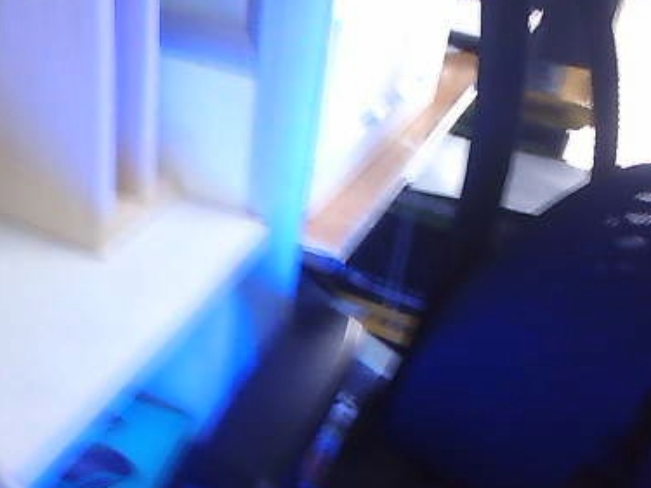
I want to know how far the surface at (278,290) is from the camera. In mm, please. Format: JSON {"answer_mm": 729}
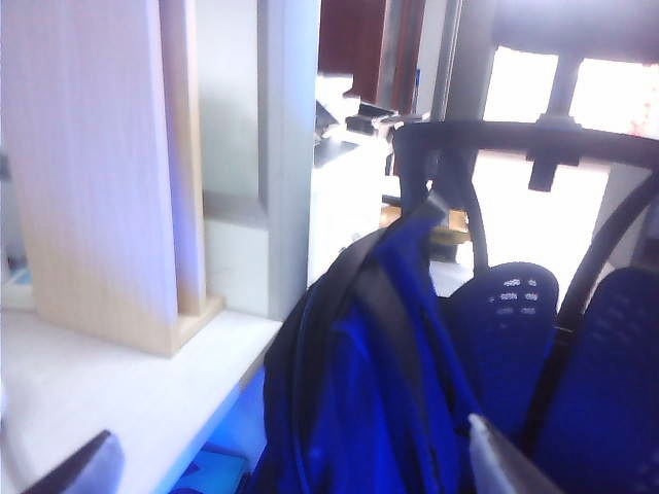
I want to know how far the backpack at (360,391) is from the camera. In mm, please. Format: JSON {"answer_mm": 376}
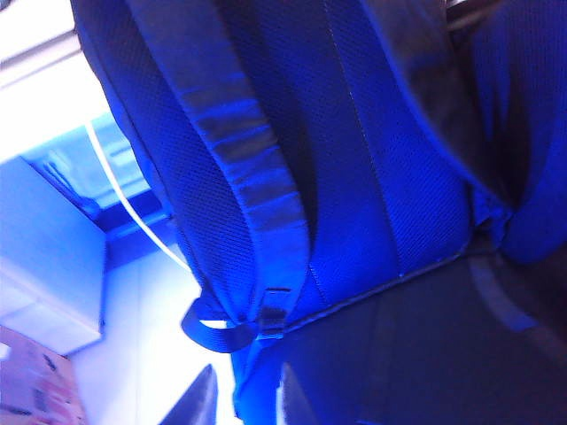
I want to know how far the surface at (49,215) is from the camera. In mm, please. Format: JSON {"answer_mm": 1110}
